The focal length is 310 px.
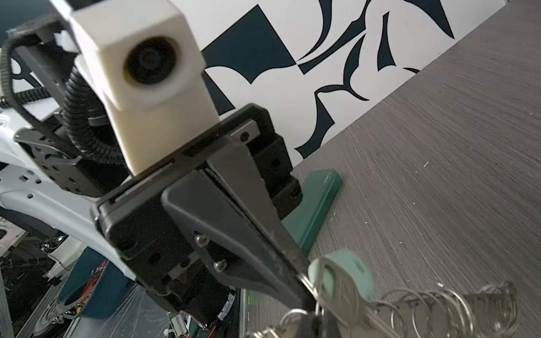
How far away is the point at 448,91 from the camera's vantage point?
1.636 feet

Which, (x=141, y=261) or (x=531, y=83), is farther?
(x=531, y=83)

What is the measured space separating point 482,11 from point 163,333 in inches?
35.01

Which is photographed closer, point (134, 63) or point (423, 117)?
point (134, 63)

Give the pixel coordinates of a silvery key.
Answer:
(347, 297)

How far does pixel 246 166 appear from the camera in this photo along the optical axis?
15.5 cm

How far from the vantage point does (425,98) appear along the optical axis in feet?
1.745

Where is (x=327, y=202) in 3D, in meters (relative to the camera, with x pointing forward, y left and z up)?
(0.508, -0.096, -0.051)

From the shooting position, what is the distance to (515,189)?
1.012ft

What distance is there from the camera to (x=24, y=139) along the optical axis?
334mm

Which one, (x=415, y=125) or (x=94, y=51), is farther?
(x=415, y=125)

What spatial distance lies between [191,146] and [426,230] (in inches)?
12.06

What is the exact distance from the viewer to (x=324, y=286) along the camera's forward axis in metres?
0.114

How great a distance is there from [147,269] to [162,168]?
48 millimetres

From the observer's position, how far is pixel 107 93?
0.382 ft

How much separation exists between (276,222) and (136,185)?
0.237 ft

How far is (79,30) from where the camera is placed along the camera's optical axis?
101mm

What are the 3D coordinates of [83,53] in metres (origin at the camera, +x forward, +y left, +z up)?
(0.109, 0.059, 0.035)
